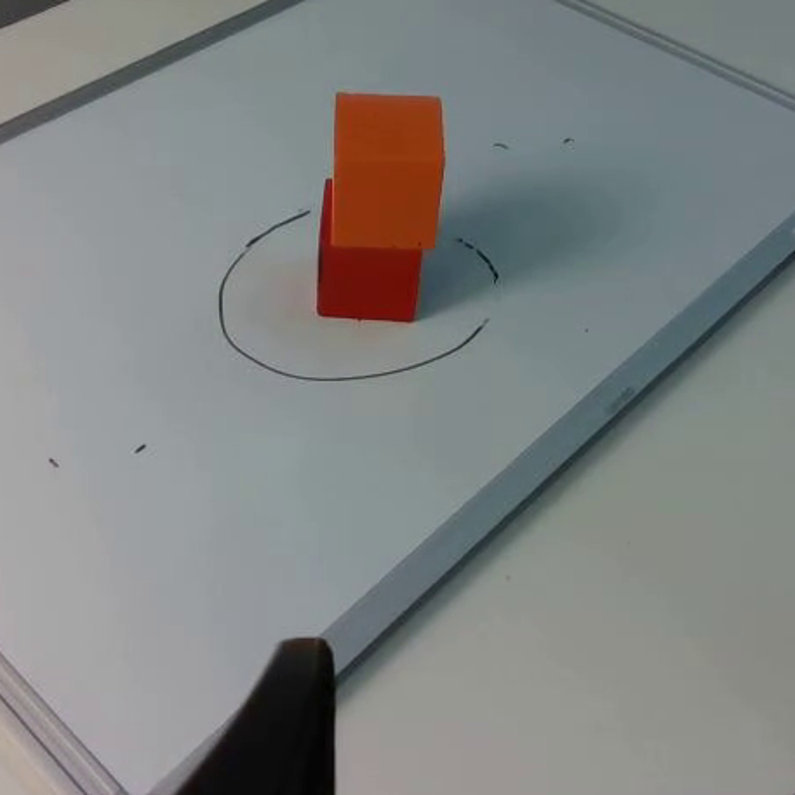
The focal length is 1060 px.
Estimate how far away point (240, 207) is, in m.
0.60
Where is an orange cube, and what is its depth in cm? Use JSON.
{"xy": [388, 136], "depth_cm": 48.0}
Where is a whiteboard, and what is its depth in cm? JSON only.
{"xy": [133, 470], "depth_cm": 47.8}
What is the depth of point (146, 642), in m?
0.42
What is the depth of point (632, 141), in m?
0.66
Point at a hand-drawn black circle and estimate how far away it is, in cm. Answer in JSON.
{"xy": [376, 374], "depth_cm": 52.1}
